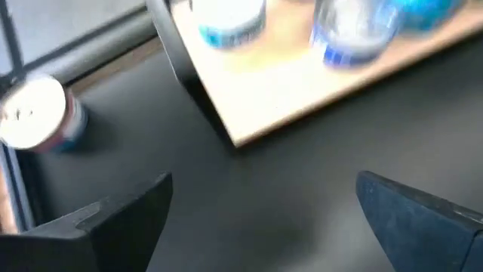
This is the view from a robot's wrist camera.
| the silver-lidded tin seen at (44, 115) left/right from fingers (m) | 0.24 to the left |
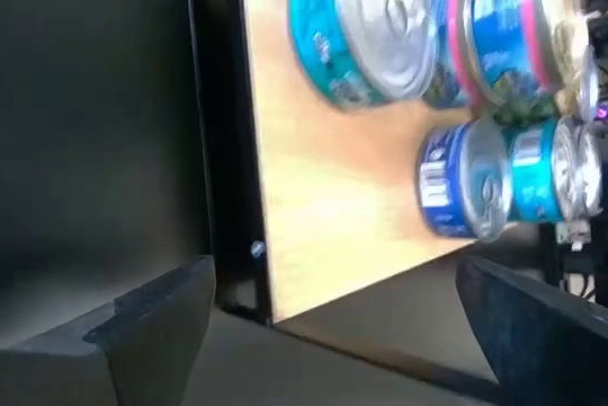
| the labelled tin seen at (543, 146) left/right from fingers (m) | 0.16 to the right |
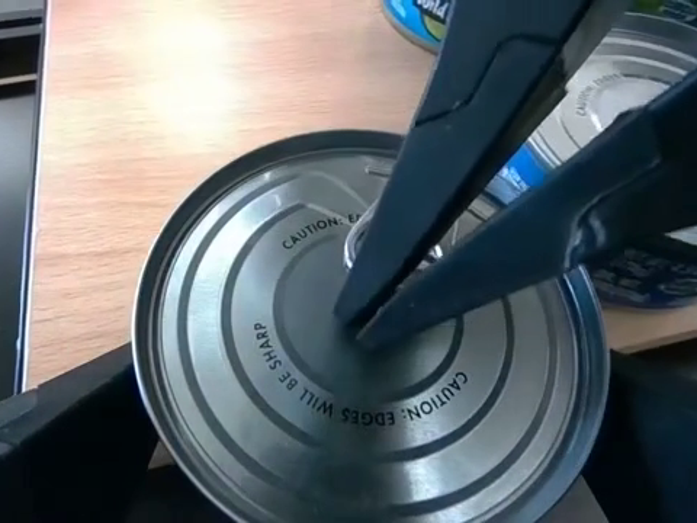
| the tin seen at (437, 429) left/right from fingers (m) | 0.01 to the right |
